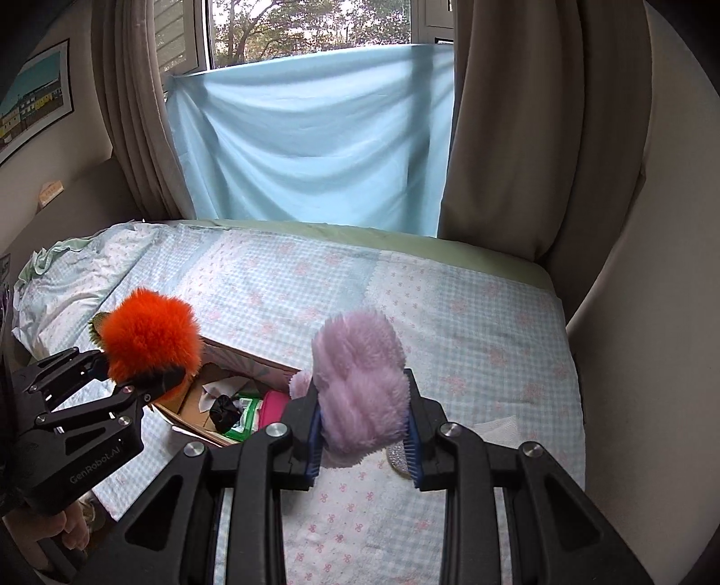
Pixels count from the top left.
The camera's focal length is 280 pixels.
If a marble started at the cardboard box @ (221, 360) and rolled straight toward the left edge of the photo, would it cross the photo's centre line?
no
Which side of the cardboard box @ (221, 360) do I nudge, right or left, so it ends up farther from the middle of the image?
right
